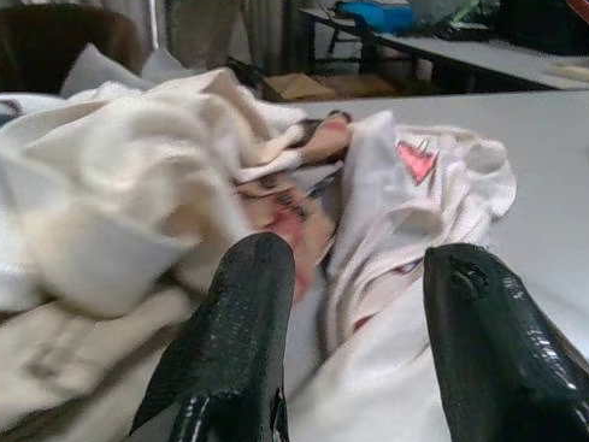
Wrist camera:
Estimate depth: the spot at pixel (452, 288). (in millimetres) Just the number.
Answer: 83
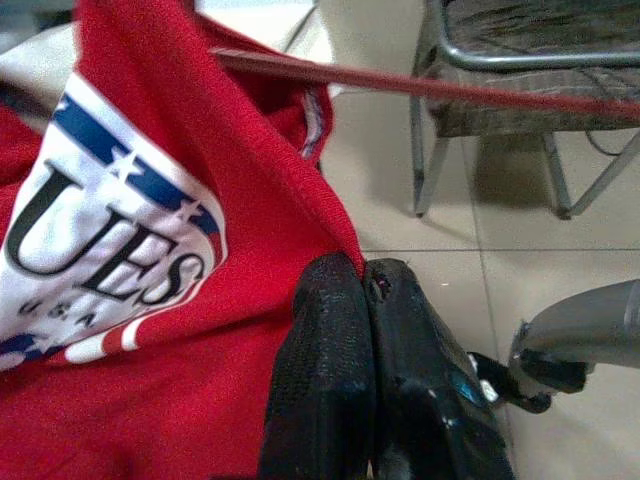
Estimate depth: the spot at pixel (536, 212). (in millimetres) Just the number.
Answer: 977
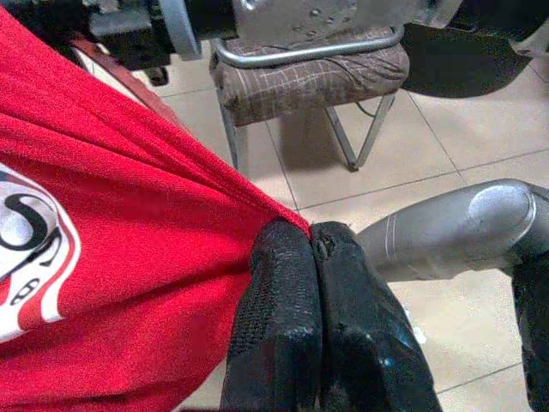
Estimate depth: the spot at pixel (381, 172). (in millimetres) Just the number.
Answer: 1064
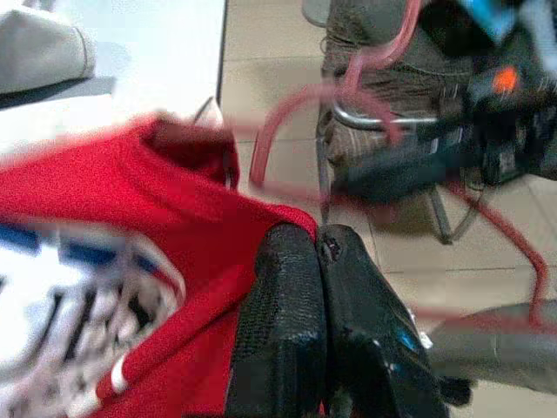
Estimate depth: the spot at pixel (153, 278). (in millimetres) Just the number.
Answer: 184
